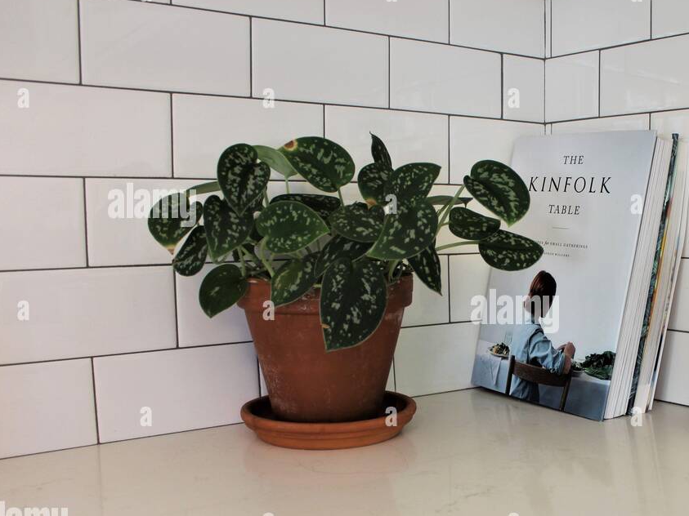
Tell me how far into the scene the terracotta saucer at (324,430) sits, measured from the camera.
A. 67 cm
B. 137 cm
B
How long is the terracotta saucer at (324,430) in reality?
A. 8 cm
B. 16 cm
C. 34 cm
B
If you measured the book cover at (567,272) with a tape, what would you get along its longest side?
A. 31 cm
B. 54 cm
A
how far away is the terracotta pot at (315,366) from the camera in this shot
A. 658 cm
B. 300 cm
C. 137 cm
C
